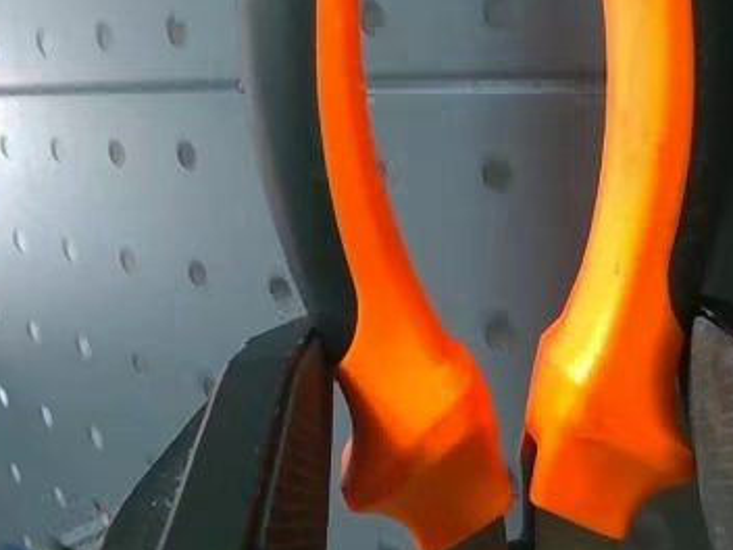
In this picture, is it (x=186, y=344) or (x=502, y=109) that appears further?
(x=186, y=344)

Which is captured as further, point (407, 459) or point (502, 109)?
point (502, 109)

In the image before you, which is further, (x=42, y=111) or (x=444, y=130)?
(x=42, y=111)

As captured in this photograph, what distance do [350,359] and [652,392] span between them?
3.3 centimetres

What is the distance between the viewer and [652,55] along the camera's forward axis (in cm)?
8.0

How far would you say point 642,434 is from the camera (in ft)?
0.286

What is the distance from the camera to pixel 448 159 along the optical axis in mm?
122

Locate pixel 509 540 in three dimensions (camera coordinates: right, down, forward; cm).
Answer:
(1.7, 3.2, 9.9)

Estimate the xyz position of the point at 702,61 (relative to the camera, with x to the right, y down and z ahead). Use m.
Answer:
(0.035, -0.022, 0.083)

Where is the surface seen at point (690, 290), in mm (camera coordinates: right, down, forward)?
(35, 2, 87)

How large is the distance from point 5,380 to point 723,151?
208 mm

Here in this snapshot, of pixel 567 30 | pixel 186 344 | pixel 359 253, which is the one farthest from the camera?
pixel 186 344

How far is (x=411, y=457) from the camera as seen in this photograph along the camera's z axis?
89mm

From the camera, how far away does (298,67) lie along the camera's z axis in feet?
0.253

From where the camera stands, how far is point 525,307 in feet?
0.380

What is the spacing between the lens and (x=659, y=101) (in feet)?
0.265

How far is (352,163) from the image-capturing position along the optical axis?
8.0 centimetres

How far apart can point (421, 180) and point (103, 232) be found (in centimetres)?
8.9

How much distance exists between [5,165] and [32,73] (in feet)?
0.095

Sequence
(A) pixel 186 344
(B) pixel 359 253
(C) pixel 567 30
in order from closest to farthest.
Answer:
1. (B) pixel 359 253
2. (C) pixel 567 30
3. (A) pixel 186 344

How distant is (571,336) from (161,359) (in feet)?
0.378

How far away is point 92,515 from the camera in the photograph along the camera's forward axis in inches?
8.58
